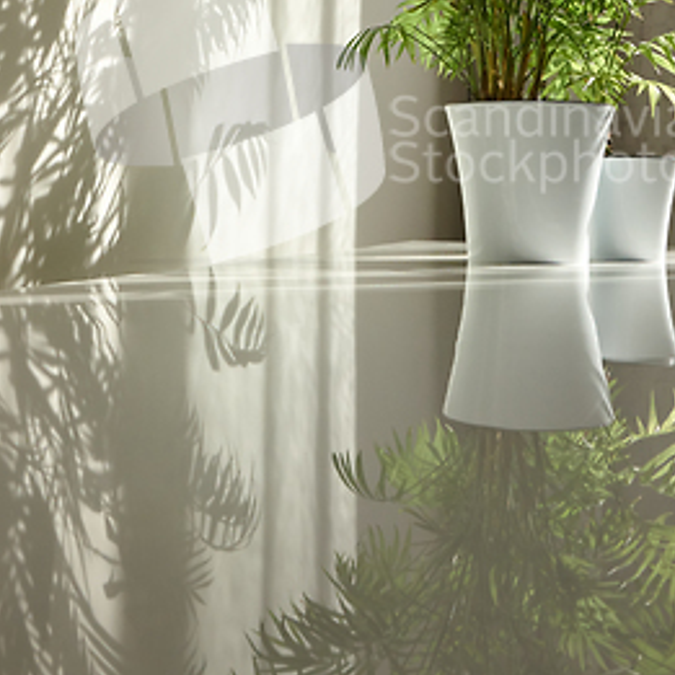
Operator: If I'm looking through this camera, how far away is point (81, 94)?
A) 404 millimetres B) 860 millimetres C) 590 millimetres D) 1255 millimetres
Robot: D) 1255 millimetres
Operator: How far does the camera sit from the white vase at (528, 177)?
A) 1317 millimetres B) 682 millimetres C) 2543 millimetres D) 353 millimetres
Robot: A) 1317 millimetres
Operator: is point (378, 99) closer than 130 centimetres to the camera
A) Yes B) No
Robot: B) No
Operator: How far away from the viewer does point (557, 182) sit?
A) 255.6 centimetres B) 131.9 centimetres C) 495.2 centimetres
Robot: B) 131.9 centimetres
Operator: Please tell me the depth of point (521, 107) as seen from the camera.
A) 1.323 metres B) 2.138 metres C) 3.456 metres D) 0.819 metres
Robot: A) 1.323 metres
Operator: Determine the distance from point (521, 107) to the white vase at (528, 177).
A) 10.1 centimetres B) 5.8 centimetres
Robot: B) 5.8 centimetres
